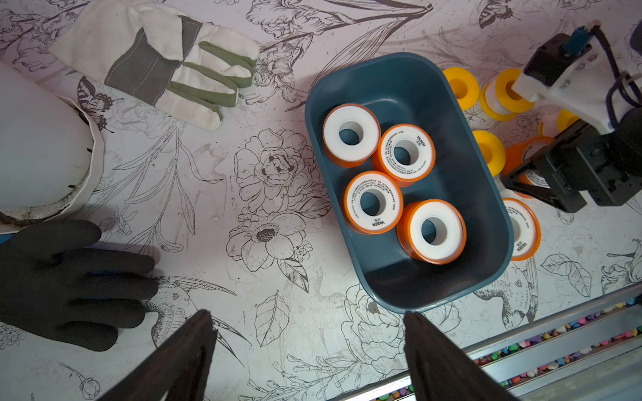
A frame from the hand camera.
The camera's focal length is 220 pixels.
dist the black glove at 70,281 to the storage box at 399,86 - 43.5 cm
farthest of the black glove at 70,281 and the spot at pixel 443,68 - the spot at pixel 443,68
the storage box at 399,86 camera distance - 29.2 cm
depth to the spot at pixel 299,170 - 29.9 cm
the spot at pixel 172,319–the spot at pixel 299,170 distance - 22.5 cm
